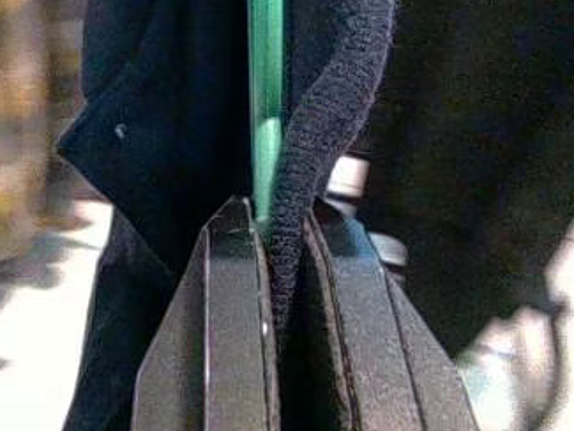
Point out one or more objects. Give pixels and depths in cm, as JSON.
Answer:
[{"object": "navy cloth", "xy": [161, 45], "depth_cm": 12.8}]

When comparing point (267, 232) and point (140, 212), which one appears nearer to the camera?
point (267, 232)

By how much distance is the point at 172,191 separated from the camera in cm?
13.5

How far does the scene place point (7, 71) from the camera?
690 mm

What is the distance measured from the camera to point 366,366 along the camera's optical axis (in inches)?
2.86

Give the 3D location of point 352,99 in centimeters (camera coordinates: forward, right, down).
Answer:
(9.0, 0.8, -1.5)

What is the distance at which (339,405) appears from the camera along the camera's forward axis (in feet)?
0.233

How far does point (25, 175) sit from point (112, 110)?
70.2 centimetres

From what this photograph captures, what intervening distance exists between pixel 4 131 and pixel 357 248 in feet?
2.271

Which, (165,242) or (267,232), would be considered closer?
(267,232)

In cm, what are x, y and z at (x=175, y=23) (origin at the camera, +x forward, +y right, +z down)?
(12.8, -2.1, -3.6)

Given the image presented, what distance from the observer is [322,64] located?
0.096m

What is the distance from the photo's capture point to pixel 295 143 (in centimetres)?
8.8

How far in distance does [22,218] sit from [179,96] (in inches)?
28.54

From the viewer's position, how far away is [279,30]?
0.329ft

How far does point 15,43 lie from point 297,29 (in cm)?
66.4

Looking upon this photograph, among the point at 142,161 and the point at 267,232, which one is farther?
the point at 142,161

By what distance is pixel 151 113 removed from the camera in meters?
0.131
